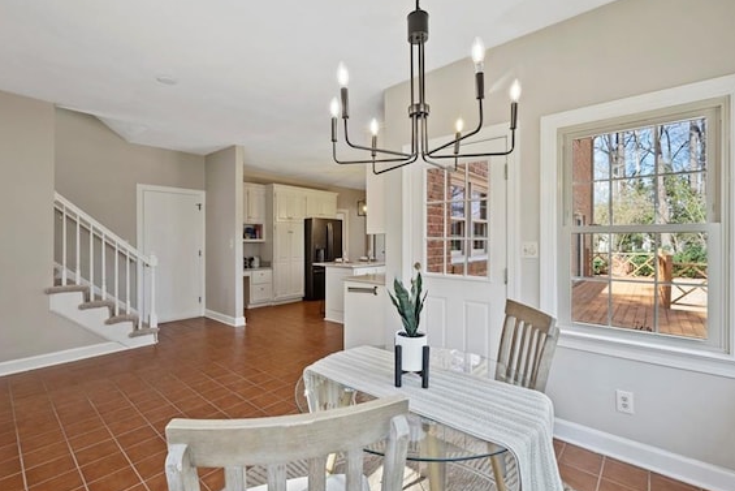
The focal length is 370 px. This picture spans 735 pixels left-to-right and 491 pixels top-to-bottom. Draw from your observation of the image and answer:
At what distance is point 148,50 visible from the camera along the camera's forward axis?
253 cm

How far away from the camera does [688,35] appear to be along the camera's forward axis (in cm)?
181

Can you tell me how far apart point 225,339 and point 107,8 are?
343 centimetres

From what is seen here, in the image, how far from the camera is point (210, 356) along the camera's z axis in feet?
12.6

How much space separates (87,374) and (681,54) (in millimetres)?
4826

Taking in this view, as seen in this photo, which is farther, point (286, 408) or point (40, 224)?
point (40, 224)

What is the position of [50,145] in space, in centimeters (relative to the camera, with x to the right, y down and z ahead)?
(-301, -95, 350)

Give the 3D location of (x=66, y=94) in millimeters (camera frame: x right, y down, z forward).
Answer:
(-2690, -1352, 3295)

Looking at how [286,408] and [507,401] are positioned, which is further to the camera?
[286,408]

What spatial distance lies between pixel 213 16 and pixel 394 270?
6.99ft

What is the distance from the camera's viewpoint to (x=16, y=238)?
10.9 feet

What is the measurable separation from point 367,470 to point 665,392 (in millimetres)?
1603

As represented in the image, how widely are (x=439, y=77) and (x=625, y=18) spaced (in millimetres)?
1178

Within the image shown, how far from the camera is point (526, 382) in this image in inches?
60.6

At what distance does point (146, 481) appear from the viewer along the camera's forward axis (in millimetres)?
1895

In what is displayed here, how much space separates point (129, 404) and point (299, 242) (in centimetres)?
462

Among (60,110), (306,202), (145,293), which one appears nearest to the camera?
(60,110)

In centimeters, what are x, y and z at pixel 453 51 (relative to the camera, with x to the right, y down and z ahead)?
(59, -134, 252)

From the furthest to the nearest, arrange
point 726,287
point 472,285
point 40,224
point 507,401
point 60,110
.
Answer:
point 60,110
point 40,224
point 472,285
point 726,287
point 507,401

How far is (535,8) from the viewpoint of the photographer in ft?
6.77

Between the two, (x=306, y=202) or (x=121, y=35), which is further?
(x=306, y=202)

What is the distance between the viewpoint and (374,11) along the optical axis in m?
2.08

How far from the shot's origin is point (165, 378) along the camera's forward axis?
324 centimetres
